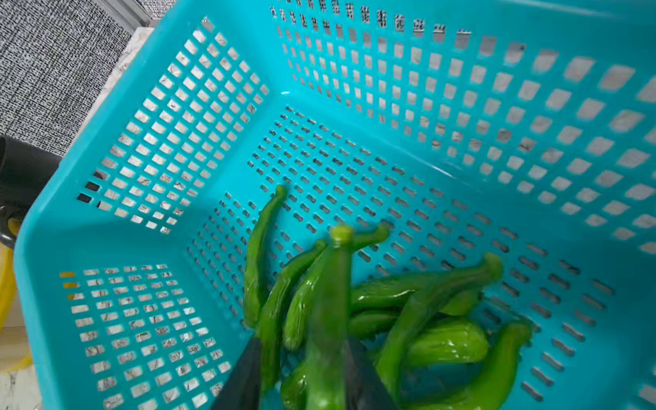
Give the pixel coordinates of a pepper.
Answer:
(328, 302)

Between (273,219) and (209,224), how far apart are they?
7.1 cm

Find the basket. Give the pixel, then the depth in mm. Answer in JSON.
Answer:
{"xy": [467, 96], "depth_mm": 148}

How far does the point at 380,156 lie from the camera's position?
210mm

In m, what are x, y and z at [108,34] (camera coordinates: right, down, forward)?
(-0.390, -0.281, 0.430)

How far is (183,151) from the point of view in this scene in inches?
8.52

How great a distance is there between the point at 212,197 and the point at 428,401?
0.711 ft

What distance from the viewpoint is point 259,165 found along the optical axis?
0.24 meters

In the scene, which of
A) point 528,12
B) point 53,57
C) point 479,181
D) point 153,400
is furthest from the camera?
point 53,57

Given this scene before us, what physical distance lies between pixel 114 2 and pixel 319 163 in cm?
48.9

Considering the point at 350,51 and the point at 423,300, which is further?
the point at 350,51

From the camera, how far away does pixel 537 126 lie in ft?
0.44

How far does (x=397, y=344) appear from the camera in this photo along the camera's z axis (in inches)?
5.50

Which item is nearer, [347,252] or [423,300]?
[423,300]

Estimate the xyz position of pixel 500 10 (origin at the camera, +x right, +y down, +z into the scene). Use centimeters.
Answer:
(6.6, -7.0, 10.9)

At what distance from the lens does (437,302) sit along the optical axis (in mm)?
149

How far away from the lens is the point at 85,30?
404mm

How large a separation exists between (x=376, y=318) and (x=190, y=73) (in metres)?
0.21

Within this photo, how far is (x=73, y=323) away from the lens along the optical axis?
14.3cm
